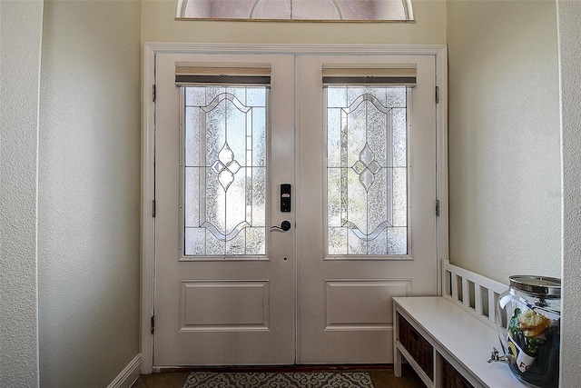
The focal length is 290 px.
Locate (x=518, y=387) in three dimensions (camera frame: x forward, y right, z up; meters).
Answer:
(1.02, 0.80, -0.68)

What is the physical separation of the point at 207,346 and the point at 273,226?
2.96 ft

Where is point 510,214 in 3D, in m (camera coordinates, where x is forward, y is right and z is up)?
(1.42, 1.07, -0.10)

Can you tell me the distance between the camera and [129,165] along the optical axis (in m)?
1.79

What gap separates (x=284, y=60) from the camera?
1945 mm

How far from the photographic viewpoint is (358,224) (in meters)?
1.95

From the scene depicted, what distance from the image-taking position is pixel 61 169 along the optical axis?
1.29 m

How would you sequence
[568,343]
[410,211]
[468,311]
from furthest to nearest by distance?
[410,211] > [468,311] > [568,343]

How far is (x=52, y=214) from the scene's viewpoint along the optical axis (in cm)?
124

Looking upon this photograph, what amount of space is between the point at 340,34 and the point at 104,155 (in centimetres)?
164

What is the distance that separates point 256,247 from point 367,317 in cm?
87

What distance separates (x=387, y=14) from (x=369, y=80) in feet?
1.68

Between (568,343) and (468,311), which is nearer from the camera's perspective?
(568,343)

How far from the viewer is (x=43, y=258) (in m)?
1.20

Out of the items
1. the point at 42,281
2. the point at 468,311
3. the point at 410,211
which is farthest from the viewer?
the point at 410,211

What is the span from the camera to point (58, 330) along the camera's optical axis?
4.17ft

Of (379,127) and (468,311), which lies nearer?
(468,311)

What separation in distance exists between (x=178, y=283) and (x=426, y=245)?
5.47 ft

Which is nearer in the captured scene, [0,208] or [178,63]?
[0,208]

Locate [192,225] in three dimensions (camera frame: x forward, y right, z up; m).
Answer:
(1.93, -0.65, -0.21)

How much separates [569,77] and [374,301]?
1.53 m

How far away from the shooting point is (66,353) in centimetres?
132

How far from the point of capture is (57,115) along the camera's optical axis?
128cm
